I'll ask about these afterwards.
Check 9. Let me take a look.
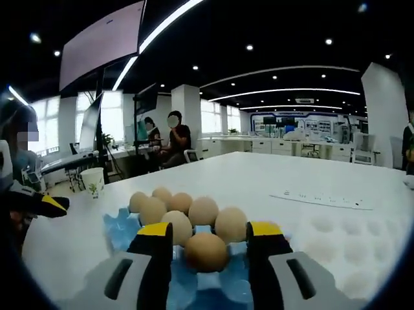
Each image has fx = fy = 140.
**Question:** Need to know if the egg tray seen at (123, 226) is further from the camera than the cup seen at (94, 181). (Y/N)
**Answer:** N.

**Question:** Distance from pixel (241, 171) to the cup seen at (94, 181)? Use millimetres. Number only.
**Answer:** 481

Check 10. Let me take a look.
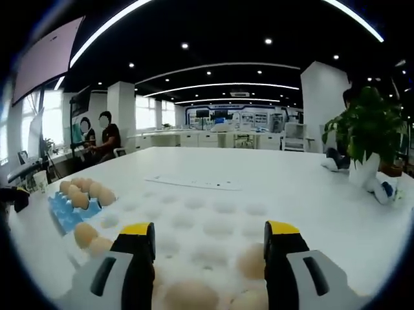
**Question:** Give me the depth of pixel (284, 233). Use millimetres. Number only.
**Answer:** 77

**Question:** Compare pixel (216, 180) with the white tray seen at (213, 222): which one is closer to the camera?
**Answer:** white tray seen at (213, 222)

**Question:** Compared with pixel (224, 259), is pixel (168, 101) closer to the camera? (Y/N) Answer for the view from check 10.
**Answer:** N.

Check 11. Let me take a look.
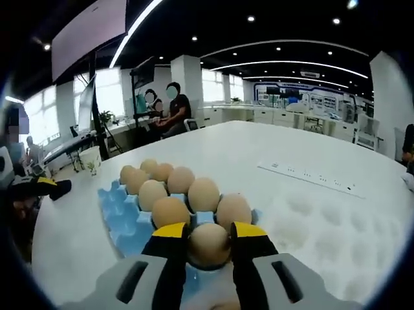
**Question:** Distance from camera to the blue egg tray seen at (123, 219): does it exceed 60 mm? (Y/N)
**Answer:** Y.

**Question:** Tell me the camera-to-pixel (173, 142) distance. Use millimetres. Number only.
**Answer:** 538

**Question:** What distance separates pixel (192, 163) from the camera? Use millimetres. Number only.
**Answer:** 351

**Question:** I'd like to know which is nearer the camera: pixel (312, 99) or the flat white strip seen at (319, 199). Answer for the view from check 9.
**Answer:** flat white strip seen at (319, 199)

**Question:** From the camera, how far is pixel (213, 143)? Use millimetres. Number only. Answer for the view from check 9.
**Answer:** 3243

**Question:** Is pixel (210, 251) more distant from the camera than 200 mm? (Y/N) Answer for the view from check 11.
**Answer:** N.

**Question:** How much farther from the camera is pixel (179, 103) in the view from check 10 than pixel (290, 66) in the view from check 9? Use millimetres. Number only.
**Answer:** 3446

